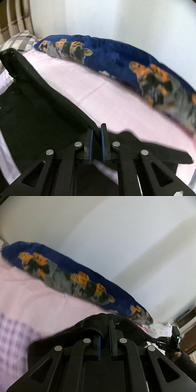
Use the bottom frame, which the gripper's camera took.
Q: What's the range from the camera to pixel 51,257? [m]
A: ~0.295 m
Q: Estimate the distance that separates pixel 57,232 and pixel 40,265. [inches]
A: ~7.6 in
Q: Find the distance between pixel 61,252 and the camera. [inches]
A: ~15.8 in
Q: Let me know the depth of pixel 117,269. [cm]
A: ~50.3 cm
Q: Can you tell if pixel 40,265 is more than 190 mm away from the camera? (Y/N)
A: Y
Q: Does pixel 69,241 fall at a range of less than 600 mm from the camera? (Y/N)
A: Y
